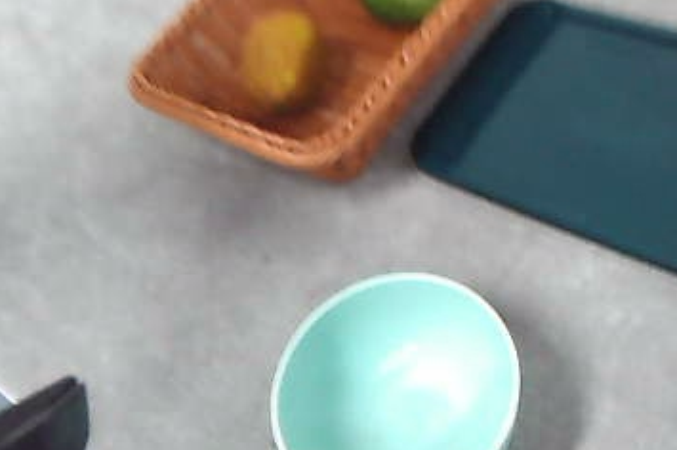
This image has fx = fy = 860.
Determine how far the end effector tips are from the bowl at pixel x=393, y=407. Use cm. Approximately 33.6 cm.
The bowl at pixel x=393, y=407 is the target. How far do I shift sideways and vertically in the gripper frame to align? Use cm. Left: 0.5 cm / down: 19.3 cm.
